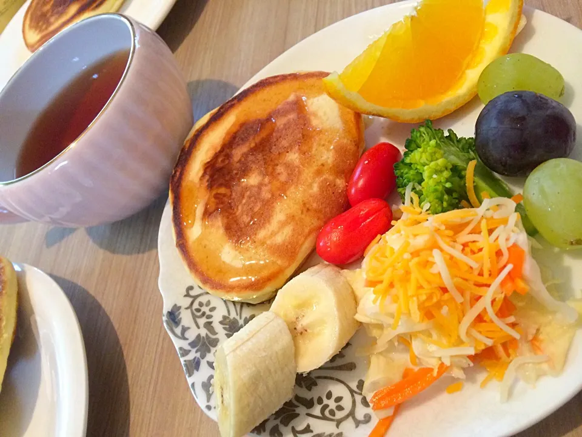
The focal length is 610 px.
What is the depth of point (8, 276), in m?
0.243
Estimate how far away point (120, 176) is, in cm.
21.8
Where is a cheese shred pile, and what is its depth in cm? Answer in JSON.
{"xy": [453, 292], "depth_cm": 17.3}
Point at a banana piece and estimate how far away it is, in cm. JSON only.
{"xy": [317, 314], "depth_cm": 19.3}
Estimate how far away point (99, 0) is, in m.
0.299
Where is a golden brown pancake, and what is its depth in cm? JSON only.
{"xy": [262, 184], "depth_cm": 22.3}
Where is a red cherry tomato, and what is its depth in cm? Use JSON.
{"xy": [353, 231], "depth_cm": 20.0}
